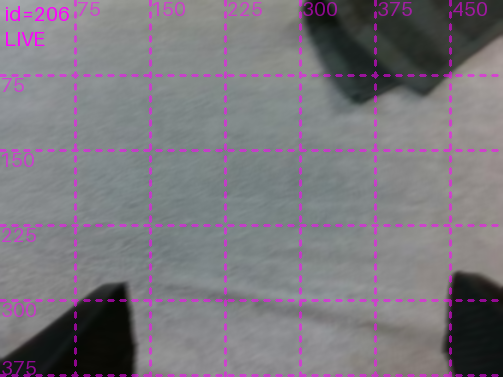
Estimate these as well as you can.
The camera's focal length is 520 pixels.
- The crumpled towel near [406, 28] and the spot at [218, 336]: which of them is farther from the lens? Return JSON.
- {"value": "crumpled towel near [406, 28]"}
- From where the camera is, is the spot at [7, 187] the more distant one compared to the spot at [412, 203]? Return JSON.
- {"value": true}
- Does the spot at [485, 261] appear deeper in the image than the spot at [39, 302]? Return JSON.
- {"value": false}
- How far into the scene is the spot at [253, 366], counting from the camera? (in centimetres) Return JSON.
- {"value_cm": 37.3}
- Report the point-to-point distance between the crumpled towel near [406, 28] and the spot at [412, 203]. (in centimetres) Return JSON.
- {"value_cm": 16.1}
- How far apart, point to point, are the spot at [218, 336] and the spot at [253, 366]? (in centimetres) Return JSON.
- {"value_cm": 3.5}
